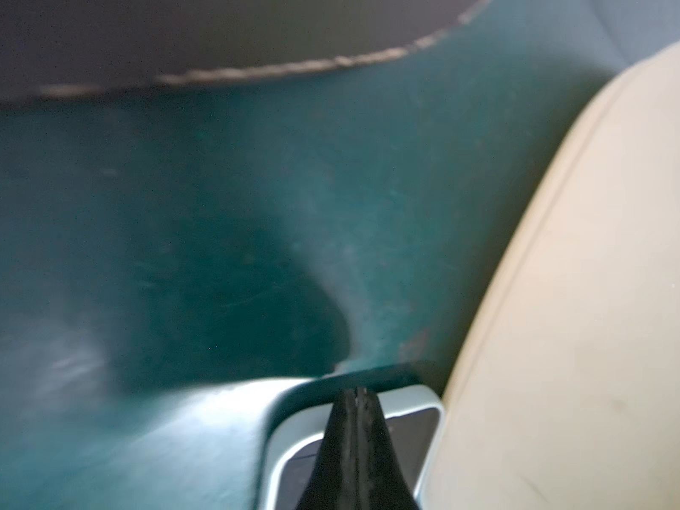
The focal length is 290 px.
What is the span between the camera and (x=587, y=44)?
0.094 metres

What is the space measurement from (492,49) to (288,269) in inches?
3.37

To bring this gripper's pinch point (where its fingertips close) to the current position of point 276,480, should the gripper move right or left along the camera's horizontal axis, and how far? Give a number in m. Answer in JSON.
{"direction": "left", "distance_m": 0.025}

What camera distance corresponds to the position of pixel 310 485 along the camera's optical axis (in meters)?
0.063

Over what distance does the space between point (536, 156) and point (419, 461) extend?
0.126 metres

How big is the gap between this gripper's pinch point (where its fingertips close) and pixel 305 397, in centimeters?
1.9

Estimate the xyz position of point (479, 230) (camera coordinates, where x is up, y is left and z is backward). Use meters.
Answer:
(0.009, -0.053, -0.106)

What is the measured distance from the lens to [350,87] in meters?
0.069

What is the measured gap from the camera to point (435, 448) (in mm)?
120

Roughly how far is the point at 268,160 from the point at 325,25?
0.100 feet

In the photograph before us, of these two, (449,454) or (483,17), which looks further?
(449,454)

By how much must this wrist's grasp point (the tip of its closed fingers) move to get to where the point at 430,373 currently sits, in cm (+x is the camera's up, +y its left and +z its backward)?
(-0.1, -3.4, -2.8)

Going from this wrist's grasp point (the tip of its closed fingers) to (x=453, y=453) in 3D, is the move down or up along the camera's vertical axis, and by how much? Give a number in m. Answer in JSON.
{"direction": "down", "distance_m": 0.024}

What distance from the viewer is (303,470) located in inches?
3.71

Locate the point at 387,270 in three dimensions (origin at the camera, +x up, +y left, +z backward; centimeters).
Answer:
(-0.5, -1.6, -9.5)

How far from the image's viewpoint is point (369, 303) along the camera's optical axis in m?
0.097

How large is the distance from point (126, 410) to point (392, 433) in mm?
85

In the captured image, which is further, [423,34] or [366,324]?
[366,324]

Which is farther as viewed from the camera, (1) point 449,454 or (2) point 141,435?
(1) point 449,454

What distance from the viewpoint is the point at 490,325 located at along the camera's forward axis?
101mm

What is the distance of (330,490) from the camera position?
0.061 m

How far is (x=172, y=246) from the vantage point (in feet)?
0.221

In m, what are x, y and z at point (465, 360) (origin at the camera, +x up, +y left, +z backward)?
(-0.039, -0.050, -0.110)

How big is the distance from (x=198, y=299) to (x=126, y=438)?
0.132 feet

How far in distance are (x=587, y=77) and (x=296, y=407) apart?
0.154 m
